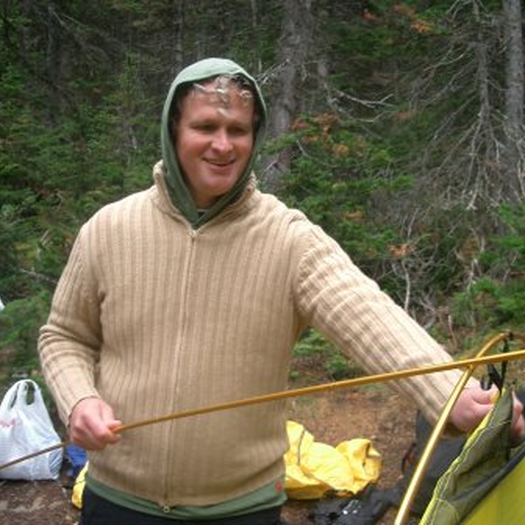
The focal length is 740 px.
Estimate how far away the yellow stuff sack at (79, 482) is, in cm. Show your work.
Opposite edges: (85, 462), (78, 509)
Real size ≈ 29.3 cm
Apparent size = √((85 − 78)² + (509 − 462)²) = 48 px
Depth = focal length × real size / apparent size = 740 × 29.3 / 48 = 451.7 cm
